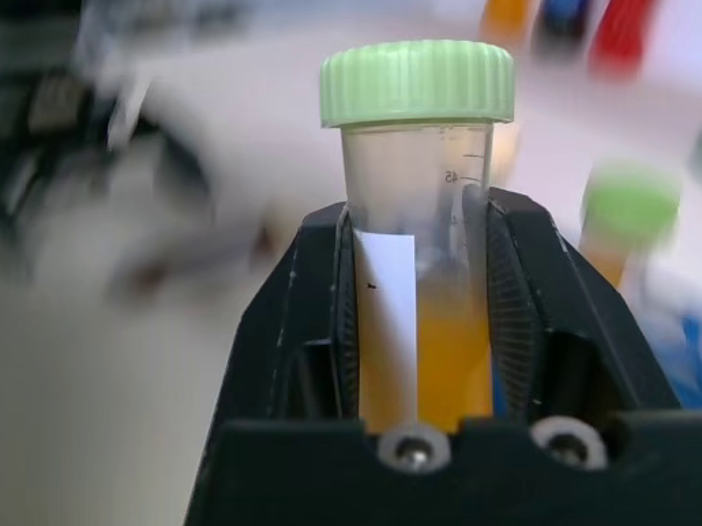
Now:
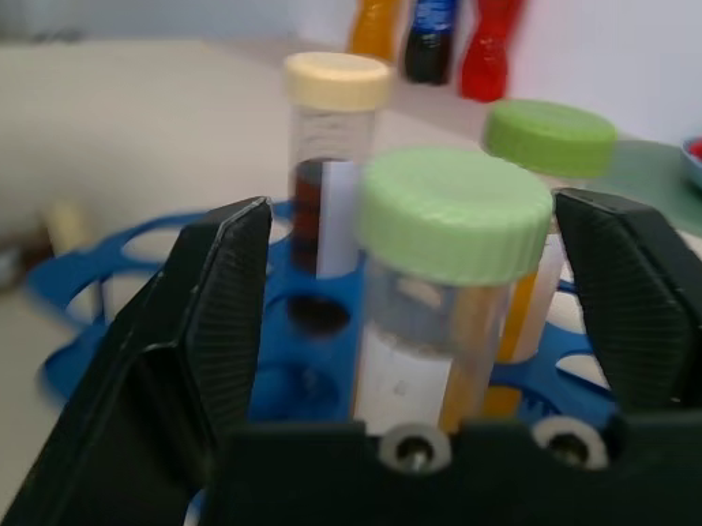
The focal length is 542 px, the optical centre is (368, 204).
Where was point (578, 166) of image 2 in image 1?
[642, 242]
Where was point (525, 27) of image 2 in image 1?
[664, 3]
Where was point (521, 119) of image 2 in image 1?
[604, 207]
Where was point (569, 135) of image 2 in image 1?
[635, 224]
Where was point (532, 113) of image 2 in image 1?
[613, 202]
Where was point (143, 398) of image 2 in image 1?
on the gripper
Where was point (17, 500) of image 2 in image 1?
on the gripper
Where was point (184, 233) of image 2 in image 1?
on the gripper
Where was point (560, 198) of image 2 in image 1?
on the gripper
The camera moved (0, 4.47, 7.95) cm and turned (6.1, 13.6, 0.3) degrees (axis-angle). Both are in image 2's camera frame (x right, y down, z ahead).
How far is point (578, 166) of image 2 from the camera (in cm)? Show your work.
Match in image 1: (642, 242)
Lens distortion: small
With the camera's turn undone = (642, 242) rotated by (-6.1, -13.6, -0.3) degrees = (498, 294)
Parallax in y = 294 - 166 = 128 px
Pixels from centre = 294 - 204 = 90 px
Depth = (focal length * move down - pixels from centre * move ahead) / parallax = (542 * 4.47 - 90 * 7.95) / 128 = (2422.74 - 715.5) / 128 = 1707.24 / 128 = 13.3 cm
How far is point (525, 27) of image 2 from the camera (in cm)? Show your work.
Match in image 1: (664, 3)
Lens distortion: small
With the camera's turn undone = (664, 3) rotated by (-6.1, -13.6, -0.3) degrees = (507, 80)
Parallax in y = 80 - 27 = 53 px
Pixels from centre = 80 - 204 = -124 px
Depth = (focal length * move down - pixels from centre * move ahead) / parallax = (542 * 4.47 - (-124) * 7.95) / 53 = (2422.74 - (-985.8)) / 53 = 3408.54 / 53 = 64.3 cm
